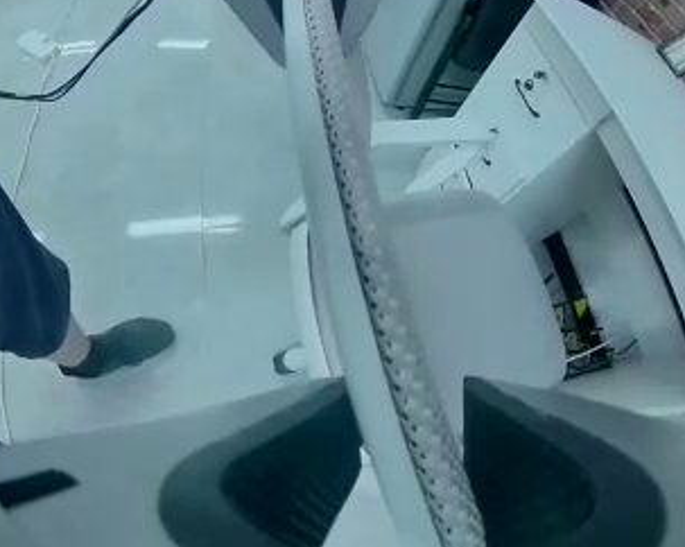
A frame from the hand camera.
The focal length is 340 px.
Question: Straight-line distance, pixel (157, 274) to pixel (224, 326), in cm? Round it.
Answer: Around 22 centimetres.

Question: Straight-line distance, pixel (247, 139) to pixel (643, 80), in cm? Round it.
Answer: Around 109 centimetres.

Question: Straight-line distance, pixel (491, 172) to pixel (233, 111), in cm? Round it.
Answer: Around 85 centimetres.

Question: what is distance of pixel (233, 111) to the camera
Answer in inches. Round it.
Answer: Around 42 inches.

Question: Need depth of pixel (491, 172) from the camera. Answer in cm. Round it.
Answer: Around 74 centimetres.

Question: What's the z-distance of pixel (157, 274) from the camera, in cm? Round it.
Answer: Around 86 centimetres.

